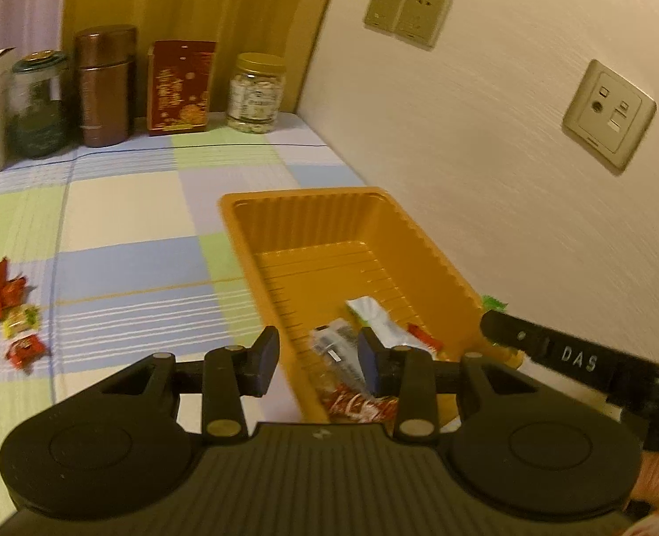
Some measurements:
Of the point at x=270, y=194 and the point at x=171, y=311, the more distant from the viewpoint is the point at x=270, y=194.
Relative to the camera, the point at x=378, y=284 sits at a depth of 37.8 cm.
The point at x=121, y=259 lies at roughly 29.7 cm from the camera.
